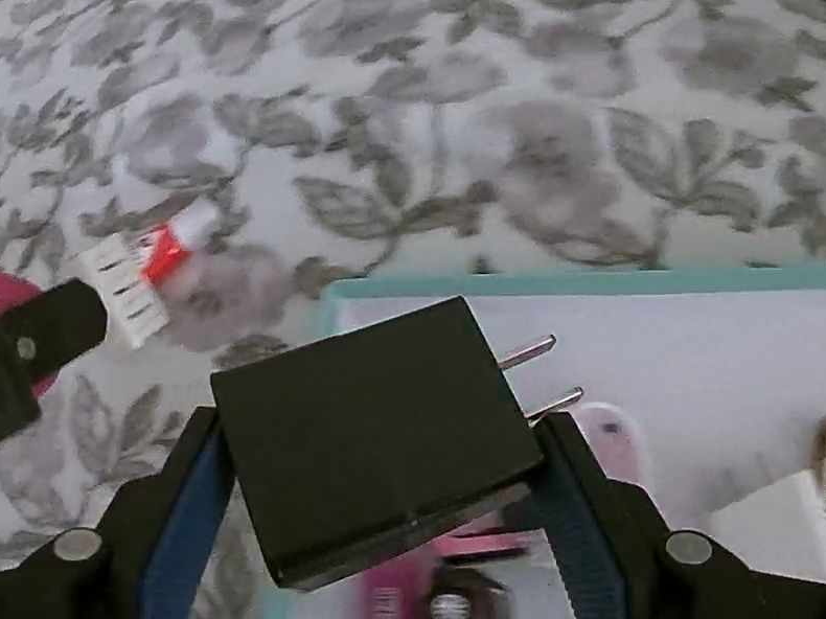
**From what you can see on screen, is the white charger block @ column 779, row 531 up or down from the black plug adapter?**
down

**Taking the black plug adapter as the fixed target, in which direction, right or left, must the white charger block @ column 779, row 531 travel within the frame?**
left

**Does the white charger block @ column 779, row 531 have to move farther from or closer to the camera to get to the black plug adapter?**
closer

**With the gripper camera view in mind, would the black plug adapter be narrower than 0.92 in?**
nope

